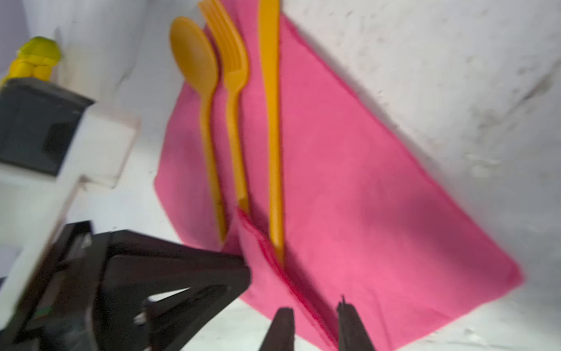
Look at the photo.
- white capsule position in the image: not in this picture
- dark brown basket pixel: not in view
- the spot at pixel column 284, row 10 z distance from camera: 14 centimetres
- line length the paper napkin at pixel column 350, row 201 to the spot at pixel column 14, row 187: 14 centimetres
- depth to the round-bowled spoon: 19 centimetres
